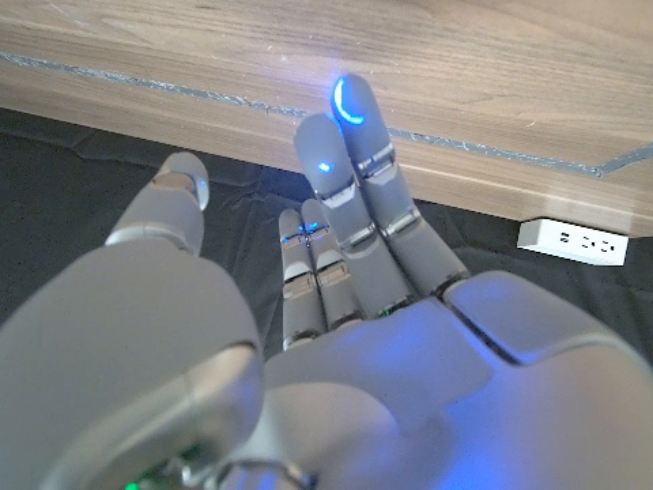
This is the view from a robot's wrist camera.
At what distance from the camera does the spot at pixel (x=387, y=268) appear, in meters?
0.107 m
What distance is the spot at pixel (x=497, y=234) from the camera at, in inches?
21.5 in
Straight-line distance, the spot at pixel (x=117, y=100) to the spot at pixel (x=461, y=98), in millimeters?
463 mm
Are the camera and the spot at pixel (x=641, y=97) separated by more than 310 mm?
no
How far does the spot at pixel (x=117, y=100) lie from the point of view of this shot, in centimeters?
45.1 cm
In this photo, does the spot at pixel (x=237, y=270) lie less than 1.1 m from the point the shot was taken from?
yes
